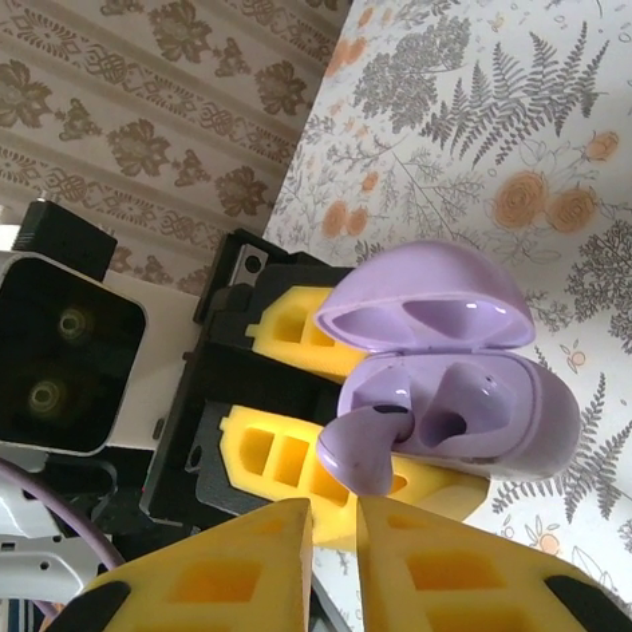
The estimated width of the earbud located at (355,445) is 1.3 cm.
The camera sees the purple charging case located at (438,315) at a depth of 9.7 cm.
